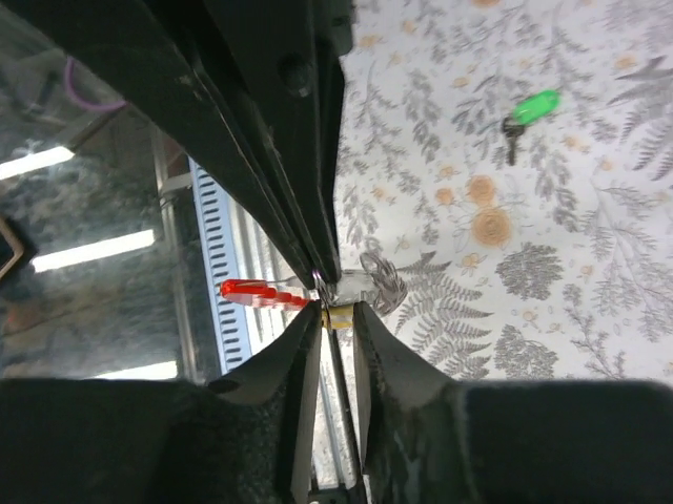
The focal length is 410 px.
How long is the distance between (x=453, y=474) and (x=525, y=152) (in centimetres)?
45.1

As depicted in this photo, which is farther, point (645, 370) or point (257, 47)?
point (645, 370)

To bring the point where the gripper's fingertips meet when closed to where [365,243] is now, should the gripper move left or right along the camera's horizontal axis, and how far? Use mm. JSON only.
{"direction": "right", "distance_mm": 28}

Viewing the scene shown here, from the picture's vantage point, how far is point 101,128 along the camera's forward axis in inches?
20.55

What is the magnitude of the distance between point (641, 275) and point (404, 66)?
0.326 m

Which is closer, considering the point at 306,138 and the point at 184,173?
the point at 306,138

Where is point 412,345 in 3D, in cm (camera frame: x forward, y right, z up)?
(43.2, 7.6, -9.4)

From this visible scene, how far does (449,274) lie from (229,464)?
0.410 meters

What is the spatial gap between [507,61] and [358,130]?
0.571 feet

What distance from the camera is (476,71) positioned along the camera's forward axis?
17.32 inches

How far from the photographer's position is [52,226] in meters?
0.525

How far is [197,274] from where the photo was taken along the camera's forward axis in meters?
0.482

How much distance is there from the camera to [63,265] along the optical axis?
1.696 feet

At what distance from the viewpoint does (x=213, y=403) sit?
0.035 meters

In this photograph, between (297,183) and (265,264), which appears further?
(265,264)

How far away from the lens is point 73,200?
522mm

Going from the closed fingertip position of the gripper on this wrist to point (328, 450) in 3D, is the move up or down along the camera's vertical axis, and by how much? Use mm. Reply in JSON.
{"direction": "down", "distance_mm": 190}

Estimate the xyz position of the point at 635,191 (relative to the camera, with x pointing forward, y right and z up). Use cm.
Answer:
(40.3, 29.3, 6.5)

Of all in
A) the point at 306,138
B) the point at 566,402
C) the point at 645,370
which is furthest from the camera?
the point at 645,370

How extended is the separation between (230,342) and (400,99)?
333mm

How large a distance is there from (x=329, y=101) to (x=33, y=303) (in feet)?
1.822

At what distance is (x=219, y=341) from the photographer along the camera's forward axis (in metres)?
0.471

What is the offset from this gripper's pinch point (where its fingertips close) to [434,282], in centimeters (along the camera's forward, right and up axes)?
(28.3, 10.0, -0.9)

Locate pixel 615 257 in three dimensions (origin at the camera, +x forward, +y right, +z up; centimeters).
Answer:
(40.2, 27.2, -0.1)

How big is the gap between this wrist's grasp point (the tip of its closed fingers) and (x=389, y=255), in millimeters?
299

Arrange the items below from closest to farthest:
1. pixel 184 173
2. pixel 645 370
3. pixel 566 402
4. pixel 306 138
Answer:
pixel 566 402, pixel 306 138, pixel 645 370, pixel 184 173

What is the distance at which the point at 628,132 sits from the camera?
408 mm
